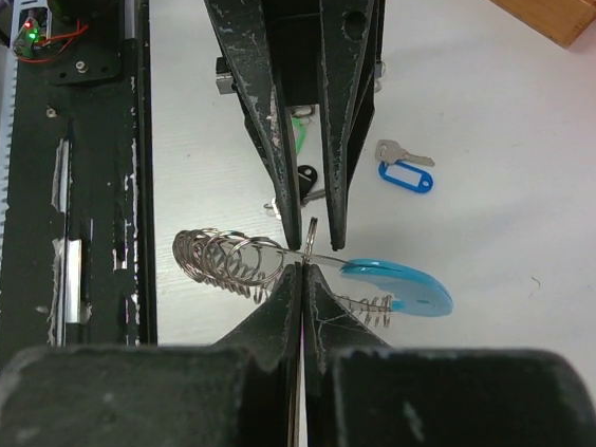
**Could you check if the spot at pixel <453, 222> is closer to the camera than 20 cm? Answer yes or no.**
No.

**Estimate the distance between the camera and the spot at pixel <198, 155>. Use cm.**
Around 37.6 cm.

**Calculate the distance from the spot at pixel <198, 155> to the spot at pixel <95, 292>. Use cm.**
Around 14.4 cm.

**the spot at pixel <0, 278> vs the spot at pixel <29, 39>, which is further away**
The spot at pixel <29, 39>.

